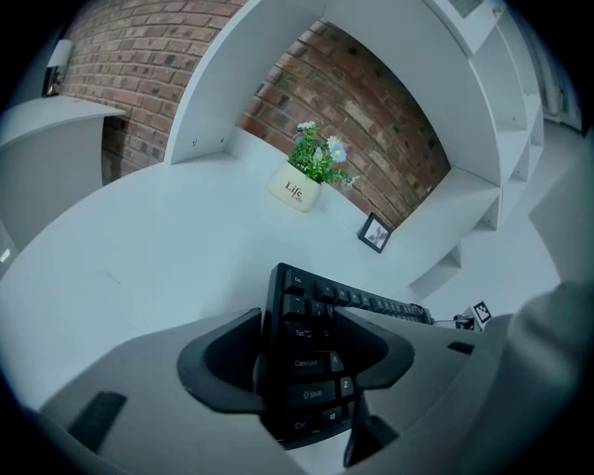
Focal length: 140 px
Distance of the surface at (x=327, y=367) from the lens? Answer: I'd say 8.9 centimetres.
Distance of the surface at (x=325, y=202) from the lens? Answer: I'd say 45.5 centimetres.
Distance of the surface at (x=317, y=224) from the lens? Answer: I'd say 35.2 centimetres.
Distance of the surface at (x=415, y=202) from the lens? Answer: I'd say 54.6 centimetres.
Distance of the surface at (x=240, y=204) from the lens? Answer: I'd say 22.0 centimetres.
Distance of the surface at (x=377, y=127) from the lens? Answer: I'd say 37.0 centimetres.
